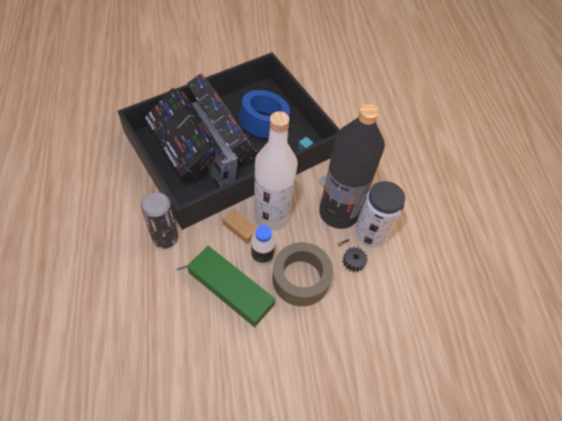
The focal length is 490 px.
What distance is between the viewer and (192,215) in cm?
99.1

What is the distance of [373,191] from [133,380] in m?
0.545

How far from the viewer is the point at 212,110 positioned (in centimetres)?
102.8

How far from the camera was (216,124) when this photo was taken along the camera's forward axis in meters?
1.018

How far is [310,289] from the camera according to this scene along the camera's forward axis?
908 millimetres

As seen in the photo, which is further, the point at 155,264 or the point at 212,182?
the point at 212,182

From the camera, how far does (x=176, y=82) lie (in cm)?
123.5

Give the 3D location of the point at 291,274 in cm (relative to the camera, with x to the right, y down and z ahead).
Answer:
(2.0, 12.8, 97.4)

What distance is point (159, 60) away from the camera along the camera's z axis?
1.271 m

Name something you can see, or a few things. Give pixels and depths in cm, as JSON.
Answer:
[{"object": "jar", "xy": [379, 213], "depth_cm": 91.2}, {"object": "block", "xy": [231, 286], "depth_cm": 91.8}, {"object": "box", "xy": [183, 134], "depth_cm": 100.4}]

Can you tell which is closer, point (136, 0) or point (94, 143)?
point (94, 143)

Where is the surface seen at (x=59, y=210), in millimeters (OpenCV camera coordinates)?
(-461, 1, 1020)

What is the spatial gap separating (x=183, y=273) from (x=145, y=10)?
0.823 metres

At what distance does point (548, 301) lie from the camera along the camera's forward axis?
0.975 metres

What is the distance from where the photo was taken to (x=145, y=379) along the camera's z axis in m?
0.853

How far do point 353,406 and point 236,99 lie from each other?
2.463 feet

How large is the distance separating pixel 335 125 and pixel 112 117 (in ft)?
1.723

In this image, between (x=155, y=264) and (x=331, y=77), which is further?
(x=331, y=77)
